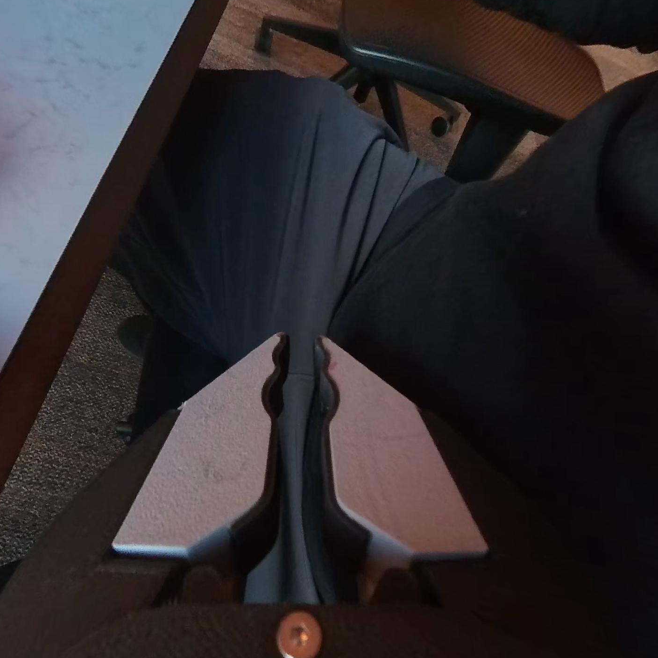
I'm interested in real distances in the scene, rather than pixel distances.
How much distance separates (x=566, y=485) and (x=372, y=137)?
26.3cm

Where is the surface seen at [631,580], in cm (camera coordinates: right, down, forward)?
(8.0, 6.8, 9.9)

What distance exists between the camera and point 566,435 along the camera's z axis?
12.0cm

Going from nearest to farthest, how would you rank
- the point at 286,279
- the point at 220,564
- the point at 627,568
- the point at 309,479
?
the point at 220,564 < the point at 627,568 < the point at 309,479 < the point at 286,279

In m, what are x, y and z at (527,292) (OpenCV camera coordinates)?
(0.072, -0.012, 0.147)

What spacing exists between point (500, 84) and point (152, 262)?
10.76 inches

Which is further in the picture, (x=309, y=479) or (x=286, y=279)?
(x=286, y=279)

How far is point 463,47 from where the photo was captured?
0.958 feet

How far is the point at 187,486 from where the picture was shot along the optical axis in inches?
2.74

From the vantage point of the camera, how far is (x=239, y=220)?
0.815ft

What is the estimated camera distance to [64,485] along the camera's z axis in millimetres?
607

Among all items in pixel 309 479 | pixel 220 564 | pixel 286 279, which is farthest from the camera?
pixel 286 279

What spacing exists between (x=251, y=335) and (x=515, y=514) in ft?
0.62

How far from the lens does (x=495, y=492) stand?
73 millimetres

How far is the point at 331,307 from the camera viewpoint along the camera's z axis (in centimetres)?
22.6

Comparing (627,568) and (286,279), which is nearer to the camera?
(627,568)

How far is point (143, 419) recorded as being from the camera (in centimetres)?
34.8

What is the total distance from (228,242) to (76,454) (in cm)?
62.5

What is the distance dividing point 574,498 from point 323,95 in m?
0.29

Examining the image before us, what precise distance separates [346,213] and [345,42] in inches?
4.60

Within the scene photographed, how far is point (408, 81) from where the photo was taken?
0.31 meters

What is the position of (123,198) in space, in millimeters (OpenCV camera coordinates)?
(-78, -48, 143)

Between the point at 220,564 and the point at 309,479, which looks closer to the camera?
the point at 220,564
